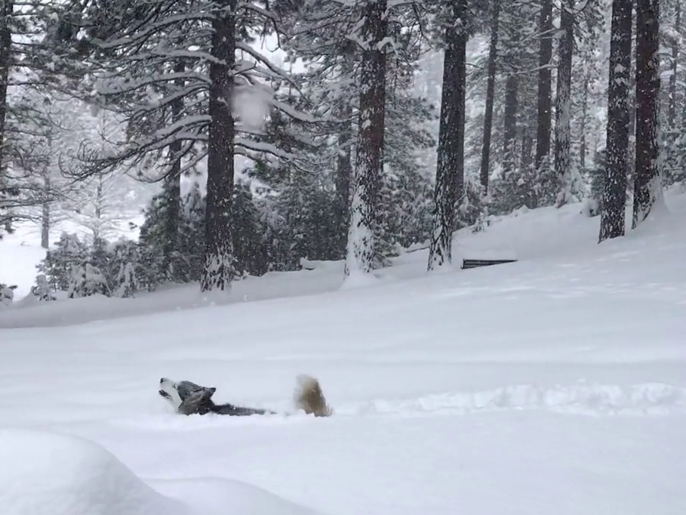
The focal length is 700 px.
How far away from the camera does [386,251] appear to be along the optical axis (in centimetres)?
2132

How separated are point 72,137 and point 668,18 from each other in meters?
42.9

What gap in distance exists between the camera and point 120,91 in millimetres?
14851

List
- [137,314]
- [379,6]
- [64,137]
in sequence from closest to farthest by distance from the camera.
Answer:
[379,6]
[137,314]
[64,137]

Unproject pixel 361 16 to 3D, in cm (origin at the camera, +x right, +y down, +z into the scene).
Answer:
(38, -507, 1482)

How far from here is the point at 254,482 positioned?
382cm

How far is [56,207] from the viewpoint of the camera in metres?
43.0

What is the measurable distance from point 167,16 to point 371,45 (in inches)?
174

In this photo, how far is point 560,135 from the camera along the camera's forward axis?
23.2m

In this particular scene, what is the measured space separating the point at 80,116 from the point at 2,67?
155ft

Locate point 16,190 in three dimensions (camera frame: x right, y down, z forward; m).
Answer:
(-7.95, -1.62, 16.88)

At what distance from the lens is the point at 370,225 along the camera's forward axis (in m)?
14.4

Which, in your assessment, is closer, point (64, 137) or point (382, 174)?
point (382, 174)

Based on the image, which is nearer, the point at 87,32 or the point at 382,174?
the point at 87,32

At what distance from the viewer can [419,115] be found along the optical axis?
24.4 m

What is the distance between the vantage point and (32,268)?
155ft

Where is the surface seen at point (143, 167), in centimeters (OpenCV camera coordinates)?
(-480, -217, 1678)

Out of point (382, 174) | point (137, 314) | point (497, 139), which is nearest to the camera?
point (137, 314)

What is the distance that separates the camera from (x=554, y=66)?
2388cm

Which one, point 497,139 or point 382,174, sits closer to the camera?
point 382,174

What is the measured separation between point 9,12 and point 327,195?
11130 millimetres

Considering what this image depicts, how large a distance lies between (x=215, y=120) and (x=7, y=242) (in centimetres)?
5070

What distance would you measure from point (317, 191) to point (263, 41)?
7.92 metres
